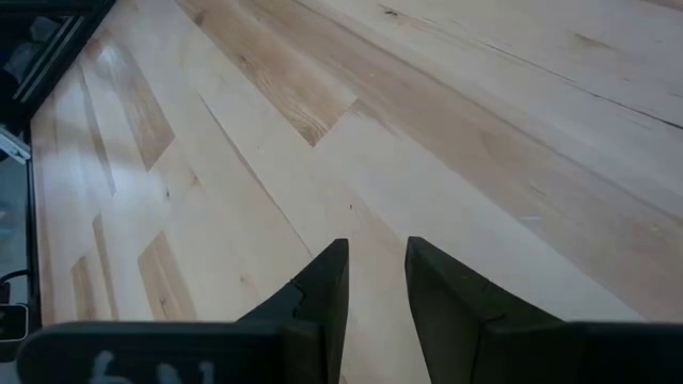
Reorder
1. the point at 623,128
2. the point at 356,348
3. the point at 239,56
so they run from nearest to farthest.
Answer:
the point at 623,128 < the point at 356,348 < the point at 239,56

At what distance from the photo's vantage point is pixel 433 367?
8.2cm

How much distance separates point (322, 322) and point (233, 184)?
0.708 feet

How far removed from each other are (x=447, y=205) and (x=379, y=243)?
0.040 m

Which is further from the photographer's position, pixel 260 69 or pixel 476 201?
pixel 260 69

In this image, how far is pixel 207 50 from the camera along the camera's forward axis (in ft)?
1.141

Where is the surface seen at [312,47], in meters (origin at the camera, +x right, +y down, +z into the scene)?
(-0.026, -0.112, 0.263)

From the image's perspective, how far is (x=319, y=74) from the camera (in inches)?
9.80

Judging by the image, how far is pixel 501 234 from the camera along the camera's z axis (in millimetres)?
152

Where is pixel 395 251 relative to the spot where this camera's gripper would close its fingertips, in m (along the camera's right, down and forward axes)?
(0.014, 0.010, 0.066)

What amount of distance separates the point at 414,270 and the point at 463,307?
0.029 meters

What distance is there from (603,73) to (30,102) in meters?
0.786

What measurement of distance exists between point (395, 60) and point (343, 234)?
0.113 meters

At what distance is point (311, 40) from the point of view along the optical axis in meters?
0.267

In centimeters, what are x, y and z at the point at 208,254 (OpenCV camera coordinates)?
(-9.8, 4.3, 24.6)

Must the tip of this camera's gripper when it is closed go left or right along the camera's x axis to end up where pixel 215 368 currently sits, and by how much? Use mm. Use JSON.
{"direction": "left", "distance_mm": 24}

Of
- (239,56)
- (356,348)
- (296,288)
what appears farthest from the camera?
(239,56)

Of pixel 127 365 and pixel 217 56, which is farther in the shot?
pixel 217 56

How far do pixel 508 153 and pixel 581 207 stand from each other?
39 mm

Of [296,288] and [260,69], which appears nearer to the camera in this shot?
[296,288]

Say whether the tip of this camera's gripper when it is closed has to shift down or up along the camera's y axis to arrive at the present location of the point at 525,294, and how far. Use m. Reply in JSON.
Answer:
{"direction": "down", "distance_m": 0.022}

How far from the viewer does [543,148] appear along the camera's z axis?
155mm

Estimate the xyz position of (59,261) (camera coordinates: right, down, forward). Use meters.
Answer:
(-0.305, 0.072, 0.365)

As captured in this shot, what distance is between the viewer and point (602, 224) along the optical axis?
135mm

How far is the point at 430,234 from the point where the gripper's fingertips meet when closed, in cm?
6.7

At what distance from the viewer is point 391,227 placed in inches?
7.11

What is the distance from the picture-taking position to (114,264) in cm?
30.7
